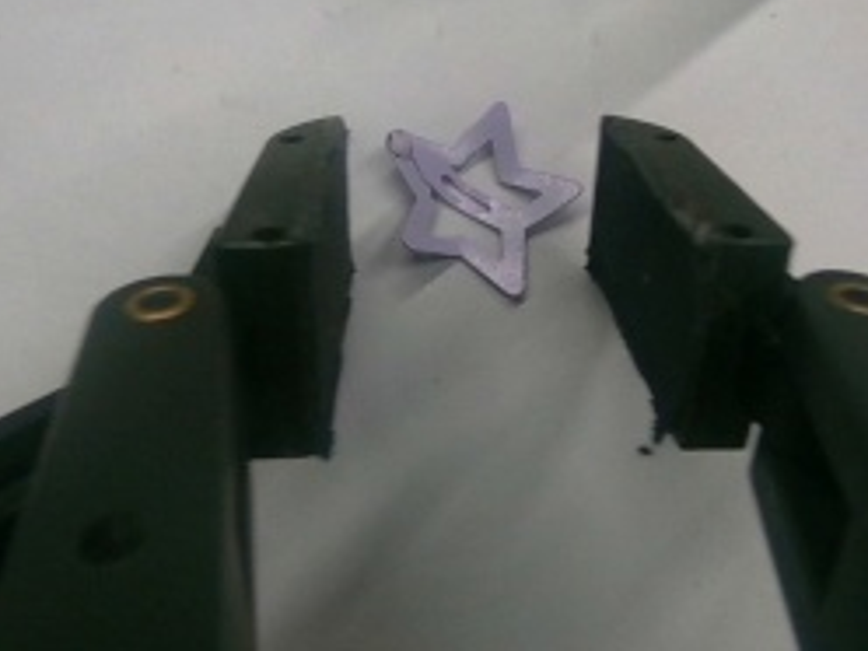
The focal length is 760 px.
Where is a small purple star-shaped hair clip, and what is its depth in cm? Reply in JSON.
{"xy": [432, 162], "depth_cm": 12.0}
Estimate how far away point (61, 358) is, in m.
0.103
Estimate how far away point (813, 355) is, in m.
0.065
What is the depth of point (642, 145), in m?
0.091
